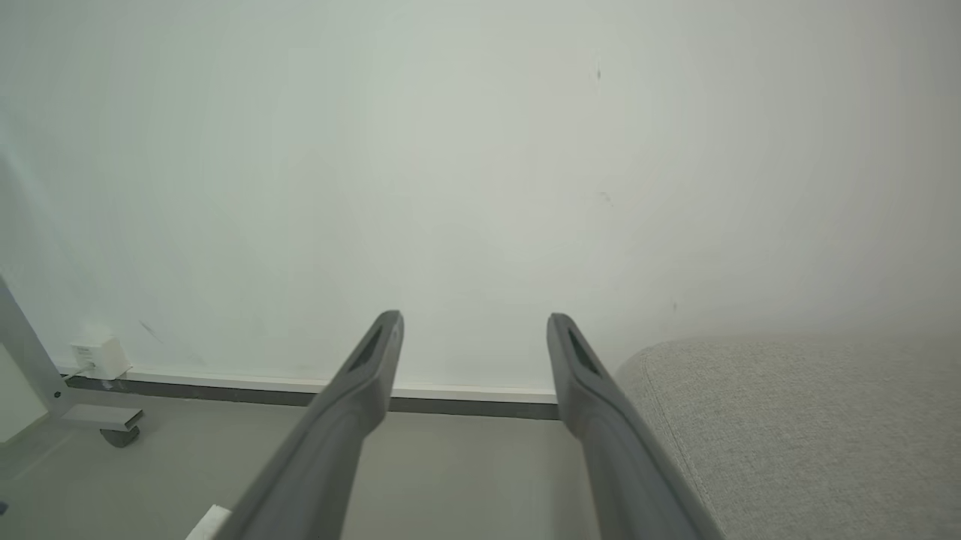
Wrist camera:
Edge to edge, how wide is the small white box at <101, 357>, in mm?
95 mm wide.
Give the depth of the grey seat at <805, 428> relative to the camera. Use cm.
The depth is 24.1 cm.
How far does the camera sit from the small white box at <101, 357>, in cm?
The camera is 75.6 cm from the small white box at <101, 357>.
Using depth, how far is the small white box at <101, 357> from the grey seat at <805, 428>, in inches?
45.5 in or so.
